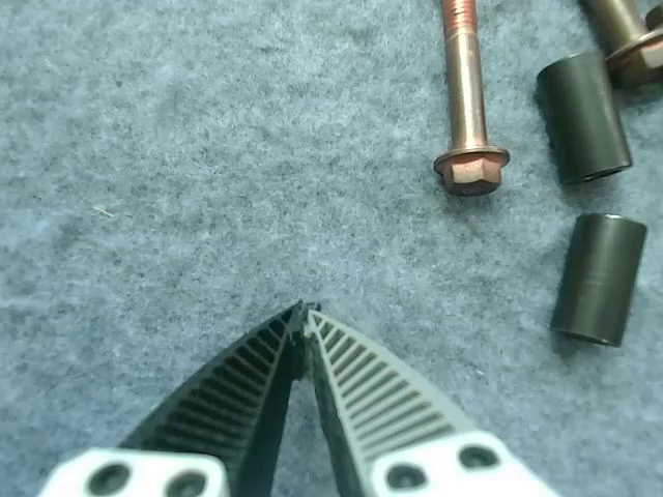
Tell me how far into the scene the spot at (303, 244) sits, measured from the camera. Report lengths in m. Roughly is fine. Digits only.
0.13
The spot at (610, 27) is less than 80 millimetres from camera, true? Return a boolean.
false
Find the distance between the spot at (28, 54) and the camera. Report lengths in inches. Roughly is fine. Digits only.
5
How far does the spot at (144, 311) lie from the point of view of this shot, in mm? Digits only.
131
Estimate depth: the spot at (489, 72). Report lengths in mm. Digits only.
137
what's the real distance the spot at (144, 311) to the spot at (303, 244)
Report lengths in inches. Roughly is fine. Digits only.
2
